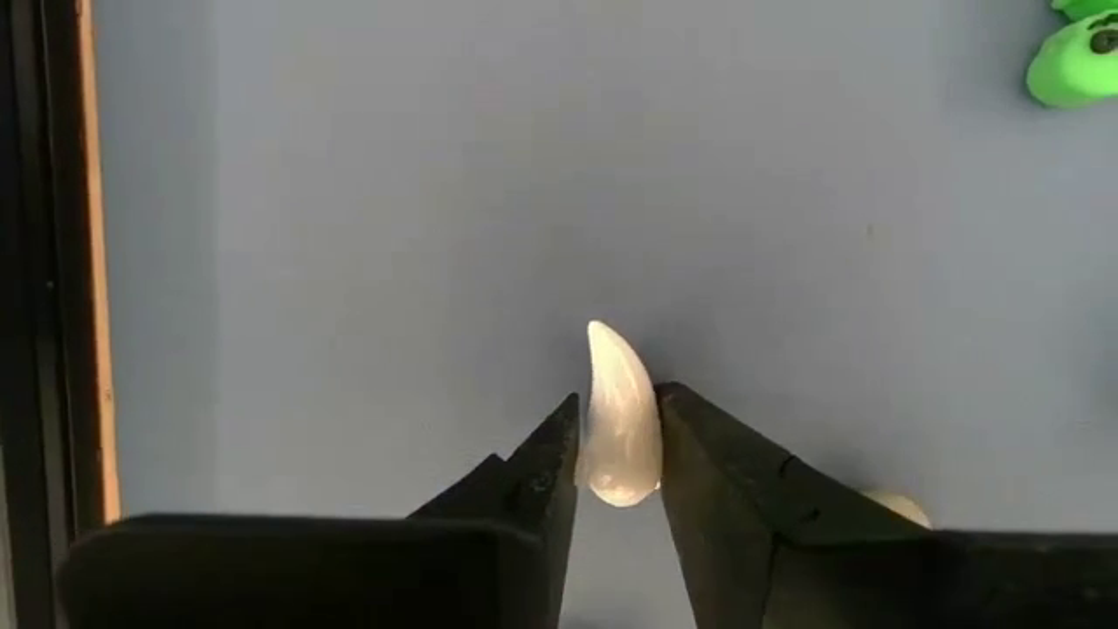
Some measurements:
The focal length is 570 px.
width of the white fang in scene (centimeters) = 1.2
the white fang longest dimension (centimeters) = 3.0
